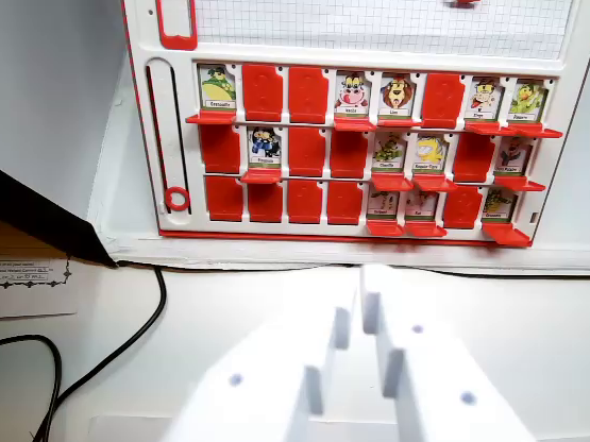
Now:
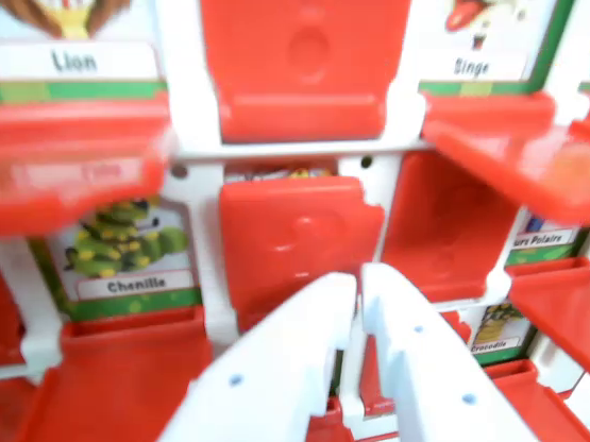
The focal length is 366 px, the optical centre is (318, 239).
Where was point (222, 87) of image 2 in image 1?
[423, 117]
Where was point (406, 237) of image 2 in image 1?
[460, 158]
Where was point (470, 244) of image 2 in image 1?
[479, 163]
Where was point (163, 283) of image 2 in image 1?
[392, 167]
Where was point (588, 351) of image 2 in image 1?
[508, 187]
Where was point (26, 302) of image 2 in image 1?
[367, 163]
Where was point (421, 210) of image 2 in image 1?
[464, 150]
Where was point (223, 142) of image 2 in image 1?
[421, 128]
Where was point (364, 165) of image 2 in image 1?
[450, 137]
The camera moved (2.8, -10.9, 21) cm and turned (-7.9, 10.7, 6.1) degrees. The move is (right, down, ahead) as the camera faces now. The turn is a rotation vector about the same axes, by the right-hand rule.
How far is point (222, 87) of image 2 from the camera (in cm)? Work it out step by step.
Same point in image 1: (423, 117)
Lens distortion: small
With the camera's turn undone = (423, 117) rotated by (7.9, -10.7, -6.1) degrees = (340, 56)
Disparity in x = 340 − 222 = 118 px
Pixels from centre = 340 − 318 = 22 px
Depth = (focal length × move right − pixels from centre × move ahead) / disparity = (366 × 2.8 − 22 × 21) / 118 = (1024.8 − 462) / 118 = 562.8 / 118 = 4.8 cm
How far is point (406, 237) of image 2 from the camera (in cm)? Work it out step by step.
Same point in image 1: (460, 158)
Lens distortion: small
With the camera's turn undone = (460, 158) rotated by (7.9, -10.7, -6.1) degrees = (378, 98)
Disparity in y = 98 − 237 = -139 px
Pixels from centre = 98 − 239 = -141 px
Depth = (focal length × move down − pixels from centre × move ahead) / disparity = (366 × (-10.9) − (-141) × 21) / (-139) = (-3989.4 − (-2961)) / (-139) = -1028.4 / (-139) = 7.4 cm
